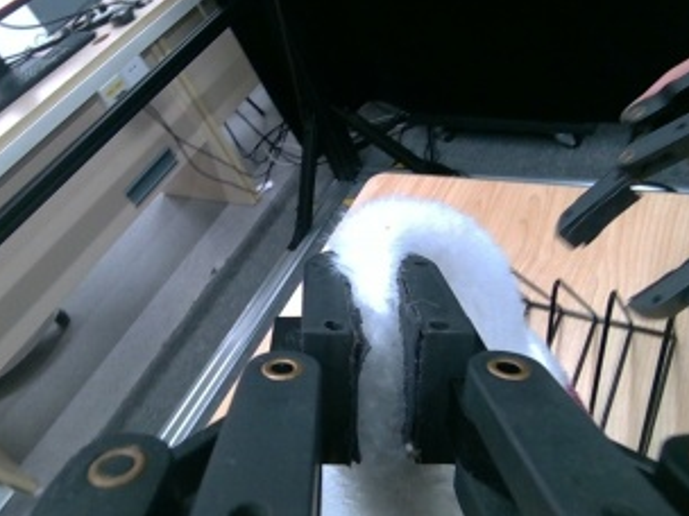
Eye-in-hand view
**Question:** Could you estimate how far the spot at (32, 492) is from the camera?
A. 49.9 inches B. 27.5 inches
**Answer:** A

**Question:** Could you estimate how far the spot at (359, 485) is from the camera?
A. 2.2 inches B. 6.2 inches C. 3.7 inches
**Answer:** C

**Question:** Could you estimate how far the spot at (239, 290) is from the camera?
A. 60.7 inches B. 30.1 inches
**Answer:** A

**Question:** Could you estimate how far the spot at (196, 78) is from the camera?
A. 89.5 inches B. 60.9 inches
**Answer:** B

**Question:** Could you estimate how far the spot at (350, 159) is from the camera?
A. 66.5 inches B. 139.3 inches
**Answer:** A

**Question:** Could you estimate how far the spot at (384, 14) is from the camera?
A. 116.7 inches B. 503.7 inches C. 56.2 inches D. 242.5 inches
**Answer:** C

